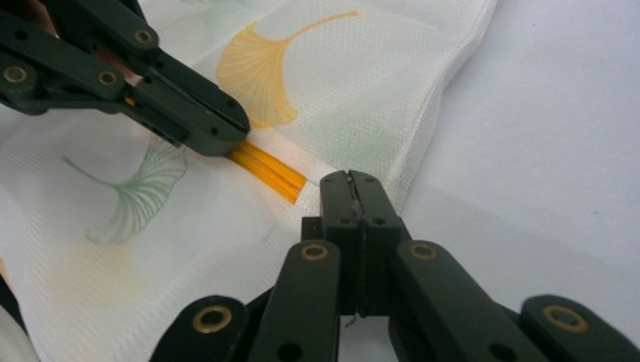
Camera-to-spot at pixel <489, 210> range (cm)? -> 11.7
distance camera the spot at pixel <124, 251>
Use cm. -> 12.8
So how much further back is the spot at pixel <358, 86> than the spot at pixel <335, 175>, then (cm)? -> 2.5
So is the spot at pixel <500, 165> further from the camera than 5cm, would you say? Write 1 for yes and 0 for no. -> 1
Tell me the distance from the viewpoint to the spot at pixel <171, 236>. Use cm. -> 12.3
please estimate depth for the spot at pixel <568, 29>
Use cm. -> 13.4
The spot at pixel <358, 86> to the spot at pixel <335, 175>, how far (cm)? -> 4.3
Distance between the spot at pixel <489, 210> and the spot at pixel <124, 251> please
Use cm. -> 13.9
